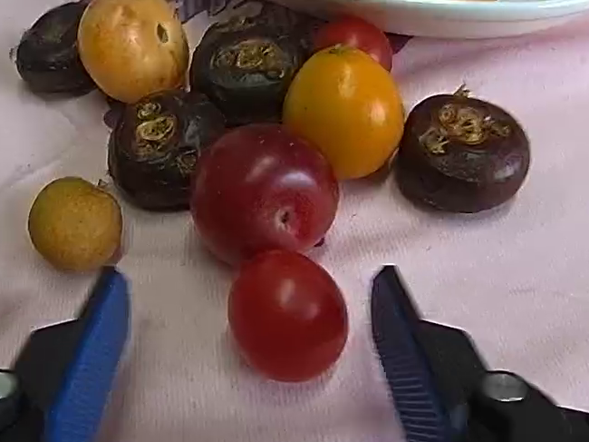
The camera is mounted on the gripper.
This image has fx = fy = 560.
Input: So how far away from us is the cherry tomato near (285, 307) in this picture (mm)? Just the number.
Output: 117
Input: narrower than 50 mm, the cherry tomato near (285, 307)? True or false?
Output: true
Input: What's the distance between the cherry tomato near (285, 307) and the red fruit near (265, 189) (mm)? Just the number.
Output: 30
